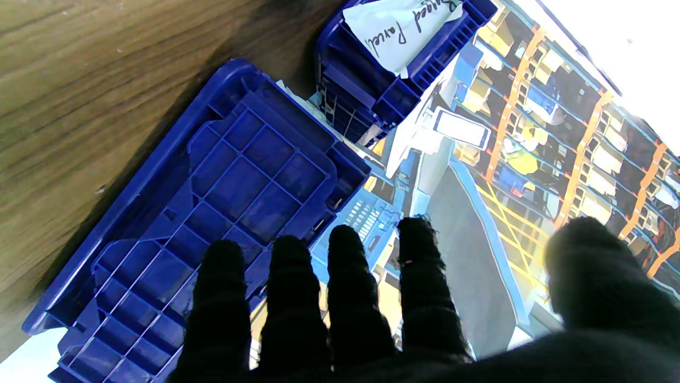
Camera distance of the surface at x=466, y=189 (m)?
0.632 meters.
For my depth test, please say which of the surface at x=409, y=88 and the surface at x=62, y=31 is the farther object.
The surface at x=409, y=88.
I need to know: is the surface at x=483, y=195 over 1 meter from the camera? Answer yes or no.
No.
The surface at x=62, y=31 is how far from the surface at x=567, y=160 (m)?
0.982 meters.
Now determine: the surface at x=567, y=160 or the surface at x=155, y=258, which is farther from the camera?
The surface at x=567, y=160.
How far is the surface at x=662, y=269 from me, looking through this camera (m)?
0.738 meters.
